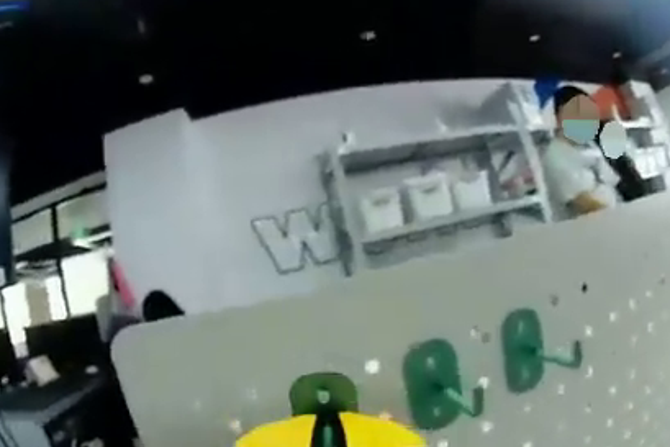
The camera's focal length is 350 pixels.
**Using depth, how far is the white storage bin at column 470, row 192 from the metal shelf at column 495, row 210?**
0.232 m

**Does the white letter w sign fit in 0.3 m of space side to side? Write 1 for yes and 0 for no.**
0

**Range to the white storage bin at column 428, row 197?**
2.106 m

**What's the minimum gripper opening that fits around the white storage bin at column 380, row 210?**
0.259 m

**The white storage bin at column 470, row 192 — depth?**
2.224 m

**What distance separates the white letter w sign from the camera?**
2.612 m

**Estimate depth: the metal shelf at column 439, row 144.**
2.338 m

